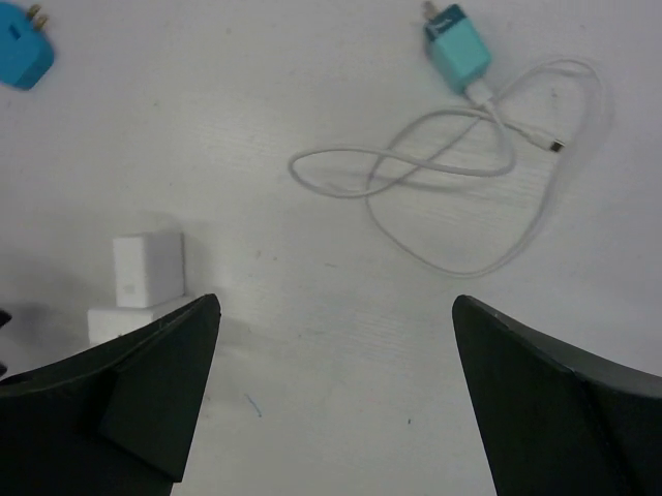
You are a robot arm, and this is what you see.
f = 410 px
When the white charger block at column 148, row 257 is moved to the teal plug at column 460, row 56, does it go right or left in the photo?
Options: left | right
right
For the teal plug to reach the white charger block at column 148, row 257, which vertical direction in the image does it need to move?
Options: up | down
down
